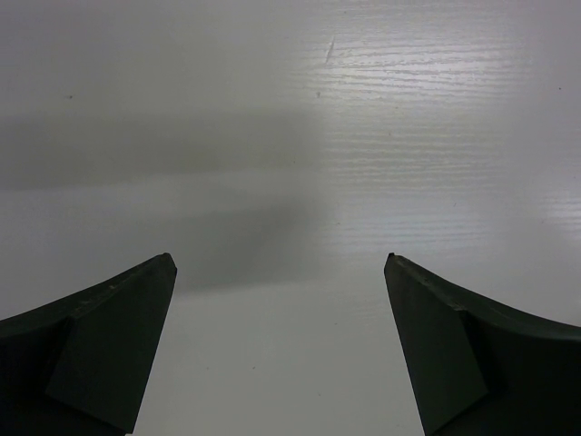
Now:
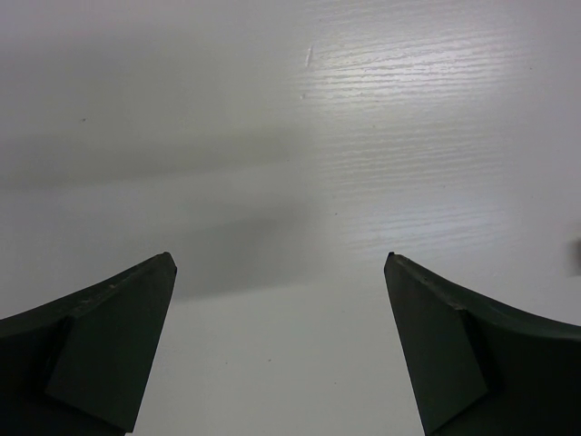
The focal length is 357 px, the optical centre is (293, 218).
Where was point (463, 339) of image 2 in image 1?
on the gripper
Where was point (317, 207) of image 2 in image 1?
[320, 214]
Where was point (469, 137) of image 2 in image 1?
[487, 154]
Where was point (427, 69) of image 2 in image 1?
[452, 78]
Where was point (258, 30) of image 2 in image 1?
[276, 16]
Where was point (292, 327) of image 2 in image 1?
[281, 334]
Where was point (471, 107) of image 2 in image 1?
[493, 123]
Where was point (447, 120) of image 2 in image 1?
[466, 134]
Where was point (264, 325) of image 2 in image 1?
[252, 330]
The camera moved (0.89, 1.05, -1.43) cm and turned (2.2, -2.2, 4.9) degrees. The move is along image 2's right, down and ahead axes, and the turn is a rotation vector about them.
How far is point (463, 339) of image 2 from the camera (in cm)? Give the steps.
Match in image 1: it moves with the camera, so can't triangulate
Depth ≈ 8.4 cm
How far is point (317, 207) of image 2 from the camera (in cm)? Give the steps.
Match in image 1: (320, 214)
Lens distortion: small
With the camera's turn undone = (320, 214) rotated by (-2.2, 2.2, -4.9) degrees = (334, 225)
Shift in y = 225 - 207 = 18 px
Pixels from centre = 225 - 218 = 7 px
Depth = (focal length * move down - pixels from centre * move ahead) / shift = (357 * 1.05 - 7 * (-1.43)) / 18 = (374.85 - (-10.01)) / 18 = 384.86 / 18 = 21.4 cm
